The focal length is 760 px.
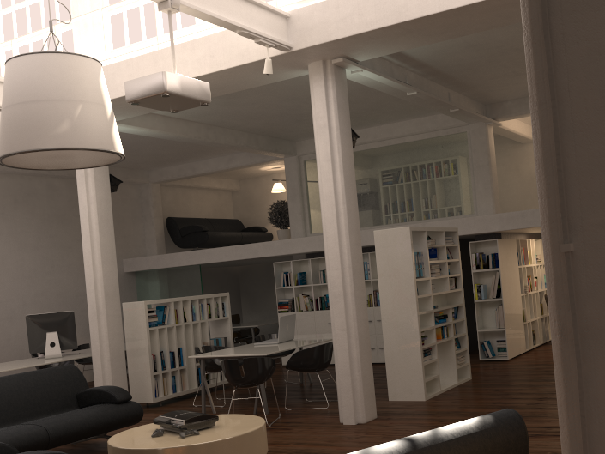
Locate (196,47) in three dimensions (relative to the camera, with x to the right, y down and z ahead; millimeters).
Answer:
(-1454, -2483, 10852)

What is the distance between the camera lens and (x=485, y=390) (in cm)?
1193

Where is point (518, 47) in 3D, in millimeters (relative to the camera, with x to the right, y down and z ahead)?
(3370, -2793, 11809)

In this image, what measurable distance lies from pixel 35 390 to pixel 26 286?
26.2 ft

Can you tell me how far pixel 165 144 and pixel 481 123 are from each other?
23.1ft

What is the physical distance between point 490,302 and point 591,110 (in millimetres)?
13536

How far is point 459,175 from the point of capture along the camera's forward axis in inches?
644

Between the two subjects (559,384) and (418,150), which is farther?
(418,150)

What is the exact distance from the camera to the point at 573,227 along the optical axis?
8.49ft

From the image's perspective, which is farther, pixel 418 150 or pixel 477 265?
pixel 418 150

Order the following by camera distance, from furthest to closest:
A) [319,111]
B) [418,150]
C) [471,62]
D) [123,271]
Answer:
[123,271] > [418,150] > [471,62] > [319,111]

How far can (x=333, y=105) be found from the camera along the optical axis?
414 inches

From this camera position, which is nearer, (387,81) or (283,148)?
(387,81)

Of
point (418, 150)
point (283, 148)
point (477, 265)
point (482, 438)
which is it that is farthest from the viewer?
point (283, 148)

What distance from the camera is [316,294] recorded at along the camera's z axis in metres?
17.7

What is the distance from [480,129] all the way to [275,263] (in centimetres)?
577

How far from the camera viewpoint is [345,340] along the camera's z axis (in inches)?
405

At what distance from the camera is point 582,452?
2.55m

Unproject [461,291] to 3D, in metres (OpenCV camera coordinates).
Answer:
(2.81, 1.14, 13.28)

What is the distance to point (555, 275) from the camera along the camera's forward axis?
262 centimetres

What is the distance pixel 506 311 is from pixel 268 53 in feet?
27.0

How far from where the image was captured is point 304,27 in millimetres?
9891

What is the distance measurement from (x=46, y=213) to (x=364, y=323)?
10698 mm
